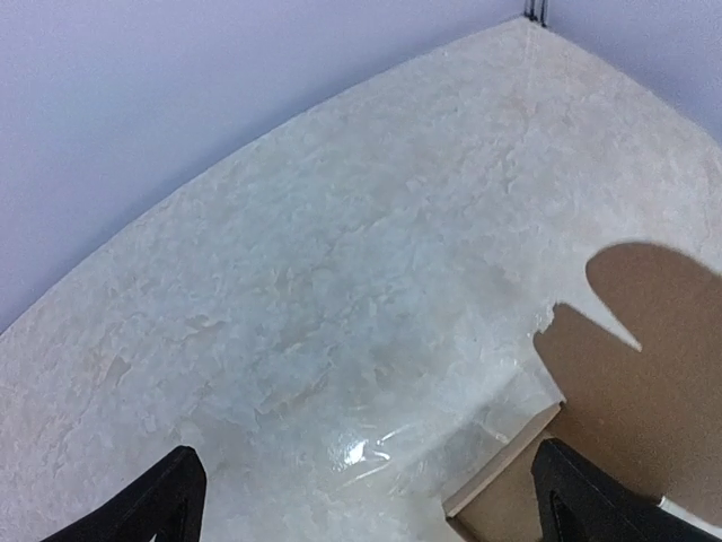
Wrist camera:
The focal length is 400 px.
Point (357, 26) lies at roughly 0.468 m from the camera.
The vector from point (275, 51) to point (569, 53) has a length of 0.432 m.
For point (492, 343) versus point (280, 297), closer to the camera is point (492, 343).
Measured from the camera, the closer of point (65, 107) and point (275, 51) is point (65, 107).
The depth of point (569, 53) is 0.490 m.
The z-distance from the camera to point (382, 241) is 0.383 m.
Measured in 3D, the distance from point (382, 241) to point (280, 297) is 0.112 m.
